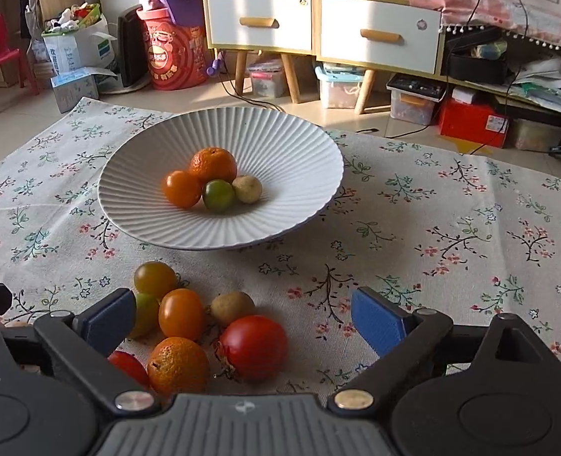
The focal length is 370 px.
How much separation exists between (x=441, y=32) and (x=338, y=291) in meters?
0.960

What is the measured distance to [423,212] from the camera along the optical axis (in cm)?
31.6

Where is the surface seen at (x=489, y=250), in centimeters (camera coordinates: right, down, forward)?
(17.6, 2.1, 27.7)

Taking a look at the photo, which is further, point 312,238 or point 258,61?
point 258,61

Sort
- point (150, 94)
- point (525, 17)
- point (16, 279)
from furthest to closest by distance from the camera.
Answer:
point (150, 94) → point (525, 17) → point (16, 279)

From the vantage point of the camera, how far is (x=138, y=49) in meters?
1.288

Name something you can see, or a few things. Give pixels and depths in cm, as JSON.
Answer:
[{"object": "white ribbed plate", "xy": [286, 146], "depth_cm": 35.0}, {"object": "loose fruits", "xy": [197, 326], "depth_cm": 21.8}, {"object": "floral table", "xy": [471, 226], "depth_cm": 30.0}]

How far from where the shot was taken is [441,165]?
368mm

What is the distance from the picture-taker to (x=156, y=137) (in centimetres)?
35.2

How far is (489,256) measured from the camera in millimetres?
271

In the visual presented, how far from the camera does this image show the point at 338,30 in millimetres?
988

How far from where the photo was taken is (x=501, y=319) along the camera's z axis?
8.5 cm

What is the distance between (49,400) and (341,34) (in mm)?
1148

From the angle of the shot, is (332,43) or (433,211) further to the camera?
(332,43)

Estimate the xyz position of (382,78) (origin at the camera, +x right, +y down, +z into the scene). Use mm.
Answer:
(340, -477, 1110)

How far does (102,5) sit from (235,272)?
1.851m

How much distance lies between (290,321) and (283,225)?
0.214ft

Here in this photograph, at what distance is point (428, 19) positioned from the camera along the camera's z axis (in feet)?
2.857
